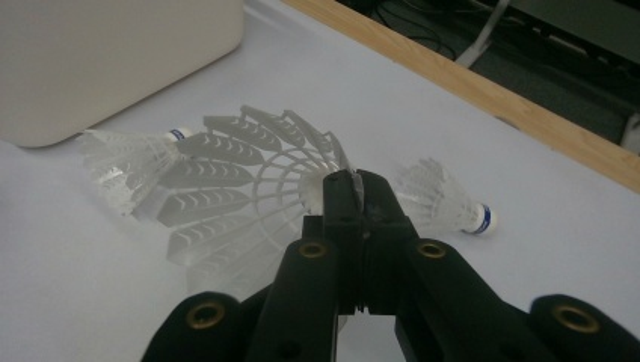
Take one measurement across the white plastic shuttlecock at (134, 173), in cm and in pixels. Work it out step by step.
Actual size ~ 5.6 cm
Opposite edges: (134, 135), (135, 208)
Size in the image = sqrt((135 - 134)**2 + (208 - 135)**2) = 73 px
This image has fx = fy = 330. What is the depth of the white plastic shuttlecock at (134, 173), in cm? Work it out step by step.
Depth = focal length * actual size / size in the image = 330 * 5.6 / 73 = 25.3 cm
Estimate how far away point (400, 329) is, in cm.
7.5
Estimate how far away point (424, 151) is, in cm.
32.4
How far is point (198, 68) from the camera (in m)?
0.33
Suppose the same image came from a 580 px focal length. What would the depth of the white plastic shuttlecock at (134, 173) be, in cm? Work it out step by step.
Depth = focal length * actual size / size in the image = 580 * 5.6 / 73 = 44.5 cm
